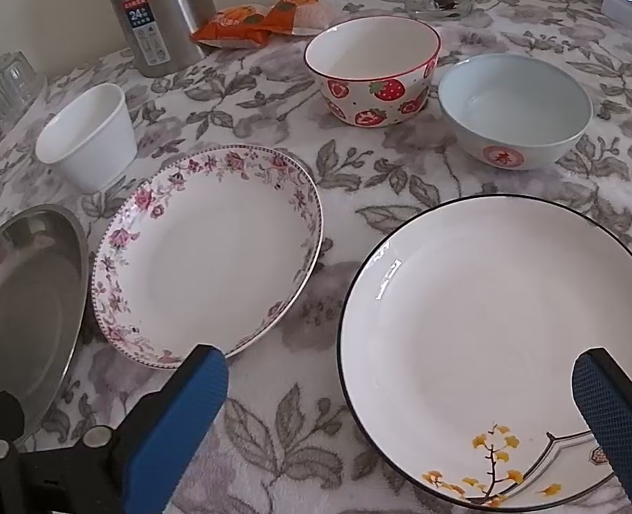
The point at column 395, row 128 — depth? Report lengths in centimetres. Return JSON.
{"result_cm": 33.0}
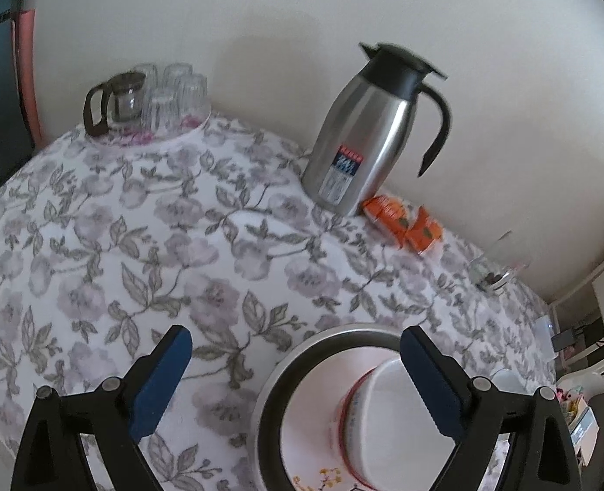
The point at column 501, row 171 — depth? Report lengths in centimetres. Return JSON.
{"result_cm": 42.5}
